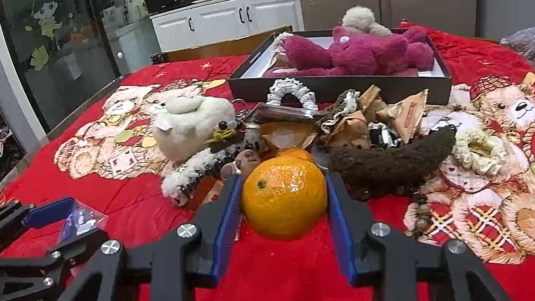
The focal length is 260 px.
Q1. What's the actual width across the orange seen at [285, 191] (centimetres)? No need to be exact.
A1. 3

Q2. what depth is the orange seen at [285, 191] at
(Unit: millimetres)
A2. 97

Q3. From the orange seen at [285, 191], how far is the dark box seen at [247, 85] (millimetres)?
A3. 285

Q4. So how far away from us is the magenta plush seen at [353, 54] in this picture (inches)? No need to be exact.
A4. 13

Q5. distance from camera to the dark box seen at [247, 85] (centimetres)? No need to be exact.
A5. 37

